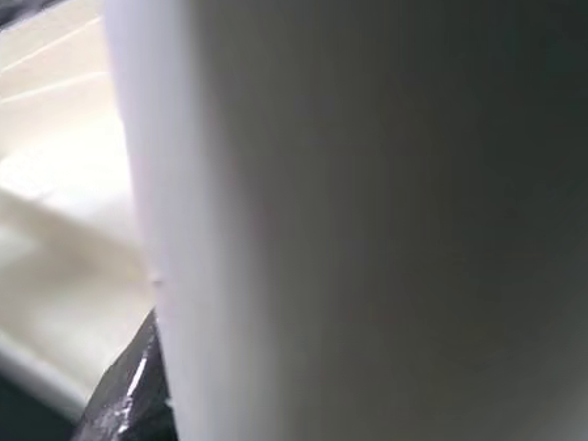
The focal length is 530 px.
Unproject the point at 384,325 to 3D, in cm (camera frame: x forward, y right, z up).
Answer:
(5.4, 0.9, -1.1)

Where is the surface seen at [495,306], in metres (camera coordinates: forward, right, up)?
(0.053, 0.020, -0.009)

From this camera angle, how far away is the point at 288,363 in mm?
57

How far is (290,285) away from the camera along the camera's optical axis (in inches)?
2.16

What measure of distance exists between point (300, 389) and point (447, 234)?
2.3 centimetres

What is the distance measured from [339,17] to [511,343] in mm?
37

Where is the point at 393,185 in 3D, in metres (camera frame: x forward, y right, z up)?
(0.049, 0.009, 0.003)

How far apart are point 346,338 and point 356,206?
1.4 centimetres

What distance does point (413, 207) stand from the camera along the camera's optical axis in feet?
0.163

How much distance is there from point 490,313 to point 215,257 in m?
0.029

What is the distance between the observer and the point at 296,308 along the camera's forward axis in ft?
0.181

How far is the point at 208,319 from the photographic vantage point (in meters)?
0.060

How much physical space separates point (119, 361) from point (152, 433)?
0.013 m

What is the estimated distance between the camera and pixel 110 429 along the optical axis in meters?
0.061

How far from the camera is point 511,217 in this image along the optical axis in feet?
0.162

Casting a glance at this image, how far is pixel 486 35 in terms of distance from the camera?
0.146 ft

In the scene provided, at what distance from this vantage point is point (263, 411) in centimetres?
6.1
